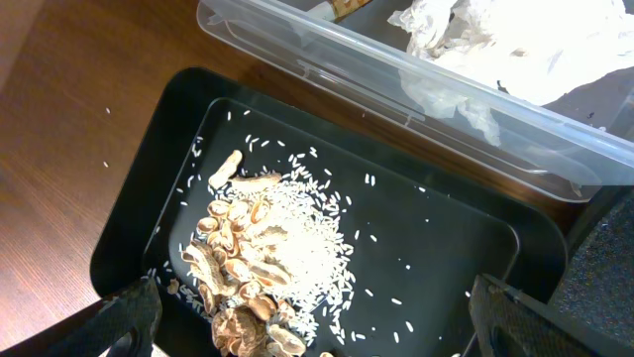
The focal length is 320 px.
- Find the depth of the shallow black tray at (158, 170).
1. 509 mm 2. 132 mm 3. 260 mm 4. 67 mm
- 3. 260 mm
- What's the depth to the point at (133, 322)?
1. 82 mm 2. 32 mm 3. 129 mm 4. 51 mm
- 1. 82 mm
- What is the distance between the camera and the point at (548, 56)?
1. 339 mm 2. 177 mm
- 2. 177 mm
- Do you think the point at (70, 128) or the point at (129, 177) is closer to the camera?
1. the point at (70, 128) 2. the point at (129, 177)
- 2. the point at (129, 177)
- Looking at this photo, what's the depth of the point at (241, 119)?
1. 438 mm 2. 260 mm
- 2. 260 mm
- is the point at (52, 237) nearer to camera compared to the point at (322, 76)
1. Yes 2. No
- 2. No
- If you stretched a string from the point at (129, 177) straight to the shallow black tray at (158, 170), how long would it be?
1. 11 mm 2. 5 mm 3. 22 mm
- 3. 22 mm
